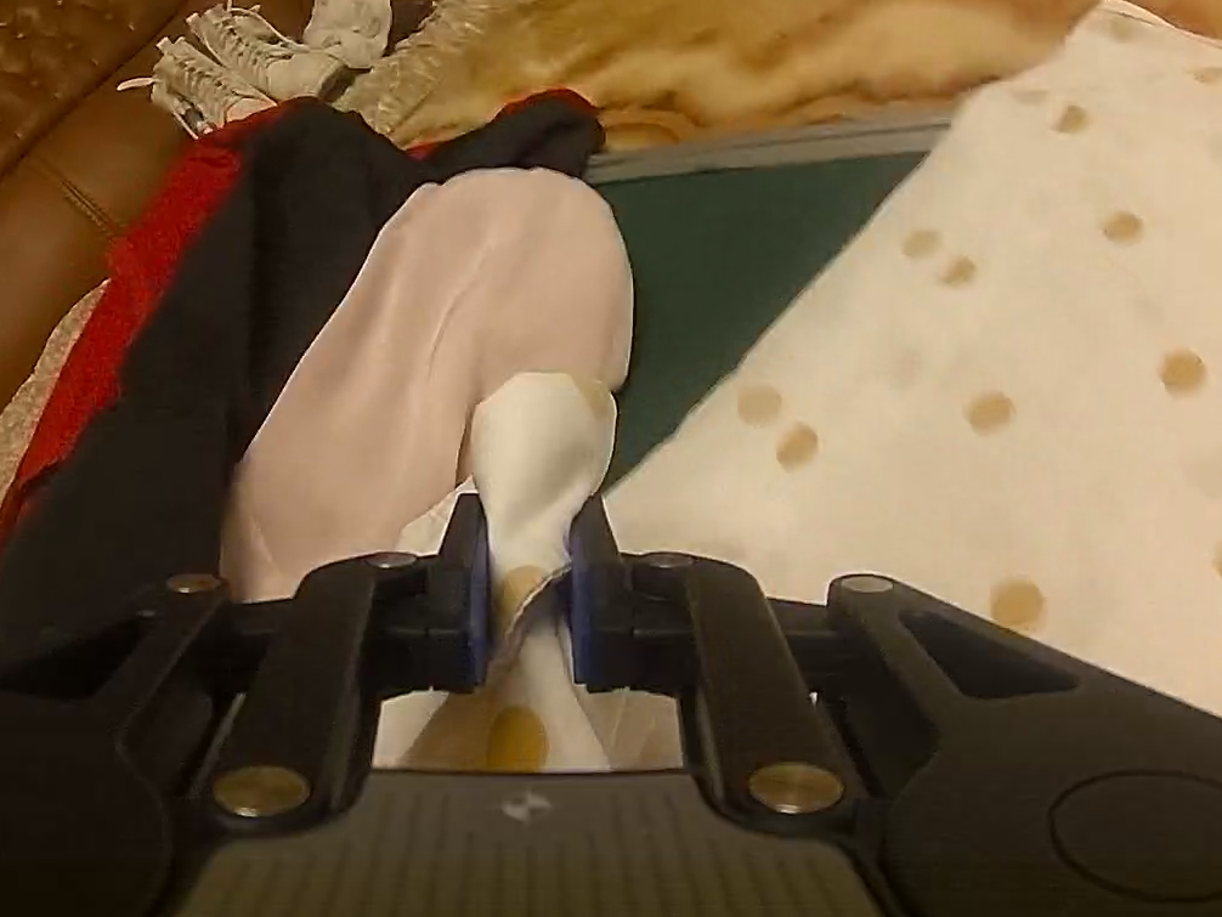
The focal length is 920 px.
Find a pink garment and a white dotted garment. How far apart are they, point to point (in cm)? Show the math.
Pink garment: pixel (493, 278), depth ~ 31.5 cm
White dotted garment: pixel (1147, 383), depth ~ 18.7 cm
Offset in the image plane ~ 16.7 cm
Depth offset = 31.5 - 18.7 = 12.8 cm
Straight-line distance = sqrt(offset in the image plane**2 + depth offset**2) = sqrt(16.7**2 + 12.8**2) = 21.0 cm
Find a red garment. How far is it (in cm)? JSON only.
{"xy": [142, 262], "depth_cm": 37.7}
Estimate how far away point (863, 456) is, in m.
0.224
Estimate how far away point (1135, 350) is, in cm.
19.4
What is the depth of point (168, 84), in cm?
126.6
